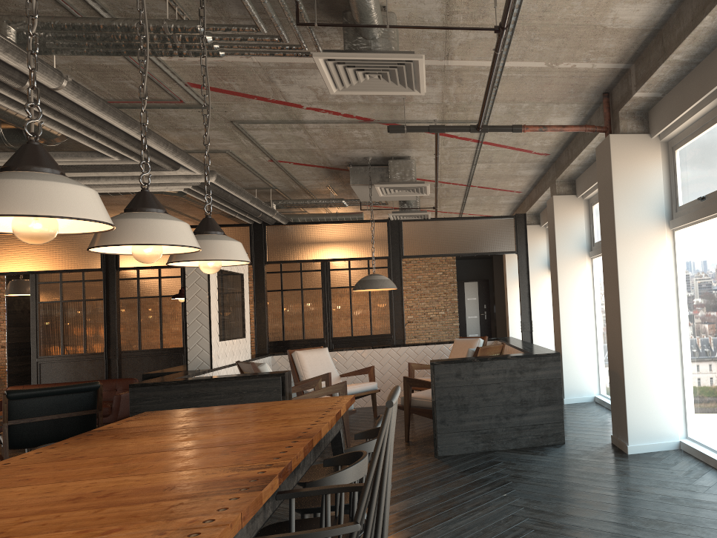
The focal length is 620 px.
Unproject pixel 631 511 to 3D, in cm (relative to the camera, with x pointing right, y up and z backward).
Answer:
(157, -145, -335)

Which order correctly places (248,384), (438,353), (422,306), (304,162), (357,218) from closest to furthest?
(248,384) < (304,162) < (438,353) < (357,218) < (422,306)

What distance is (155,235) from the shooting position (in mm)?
2539

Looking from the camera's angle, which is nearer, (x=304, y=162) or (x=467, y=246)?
(x=304, y=162)

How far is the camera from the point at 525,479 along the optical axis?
435 centimetres

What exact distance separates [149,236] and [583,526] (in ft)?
8.49

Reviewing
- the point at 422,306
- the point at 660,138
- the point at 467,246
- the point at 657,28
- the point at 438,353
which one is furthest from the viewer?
the point at 422,306

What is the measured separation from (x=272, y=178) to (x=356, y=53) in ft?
16.9

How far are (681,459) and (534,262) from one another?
6.24 metres

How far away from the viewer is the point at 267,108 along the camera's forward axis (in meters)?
5.84

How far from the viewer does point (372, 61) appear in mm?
3696

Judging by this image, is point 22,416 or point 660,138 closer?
point 660,138

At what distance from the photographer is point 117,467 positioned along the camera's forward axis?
2.45m

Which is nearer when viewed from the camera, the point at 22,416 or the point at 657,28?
the point at 657,28

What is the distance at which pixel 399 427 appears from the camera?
702 centimetres

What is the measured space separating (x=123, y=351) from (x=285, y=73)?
7.42 metres

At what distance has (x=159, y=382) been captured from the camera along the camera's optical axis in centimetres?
572

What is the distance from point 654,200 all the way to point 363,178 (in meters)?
3.94

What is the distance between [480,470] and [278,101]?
11.4 feet

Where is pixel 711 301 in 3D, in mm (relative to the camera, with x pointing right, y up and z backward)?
(2560, -239, -4082)

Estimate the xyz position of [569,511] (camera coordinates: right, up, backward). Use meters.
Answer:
(1.23, -1.47, -3.53)

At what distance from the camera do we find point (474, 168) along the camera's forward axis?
8.00 metres

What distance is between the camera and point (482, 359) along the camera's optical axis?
5411 millimetres
